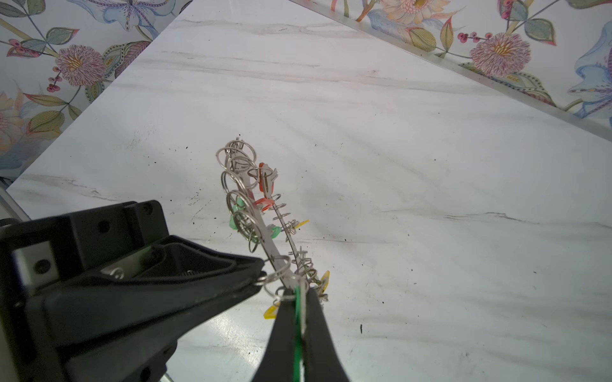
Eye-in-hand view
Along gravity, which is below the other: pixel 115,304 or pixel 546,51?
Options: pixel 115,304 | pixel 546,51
pixel 546,51
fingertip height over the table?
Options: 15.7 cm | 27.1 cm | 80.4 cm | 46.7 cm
27.1 cm
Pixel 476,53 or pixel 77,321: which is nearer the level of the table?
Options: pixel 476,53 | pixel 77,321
pixel 476,53
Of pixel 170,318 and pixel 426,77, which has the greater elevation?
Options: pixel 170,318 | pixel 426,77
pixel 170,318
